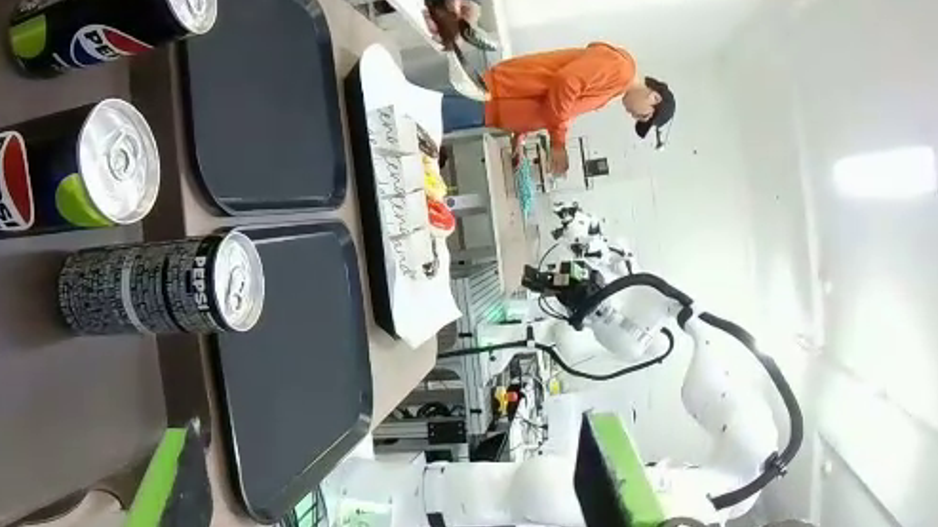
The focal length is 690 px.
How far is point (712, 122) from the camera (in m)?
3.948
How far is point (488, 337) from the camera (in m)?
2.553
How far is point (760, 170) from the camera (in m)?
3.788
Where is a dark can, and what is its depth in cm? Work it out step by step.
Location: (183, 284)
Edge pixels: (158, 242), (164, 331)
Apparent size = sqrt((164 - 158)^2 + (331 - 242)^2) = 89 px
True size: about 4.7 cm
Depth = focal length * true size / apparent size = 690 * 4.7 / 89 = 36.4 cm
